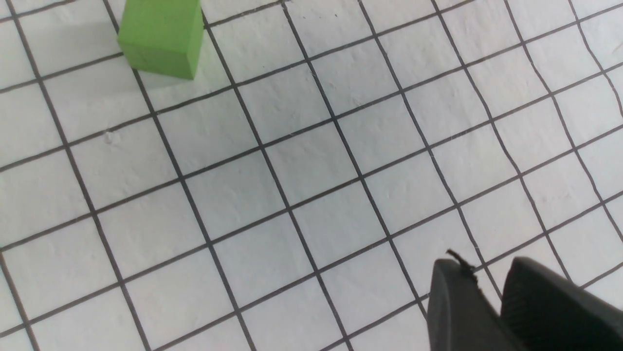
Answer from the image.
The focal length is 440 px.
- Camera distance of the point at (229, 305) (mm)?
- Depth: 232 mm.
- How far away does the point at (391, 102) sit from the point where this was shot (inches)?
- Close to 10.5 in.
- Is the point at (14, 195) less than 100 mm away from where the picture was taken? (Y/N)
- N
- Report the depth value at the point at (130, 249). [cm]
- It's 22.8 cm away.
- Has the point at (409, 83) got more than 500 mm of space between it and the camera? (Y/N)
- N
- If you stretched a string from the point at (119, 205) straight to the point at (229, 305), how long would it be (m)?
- It's about 0.078 m.
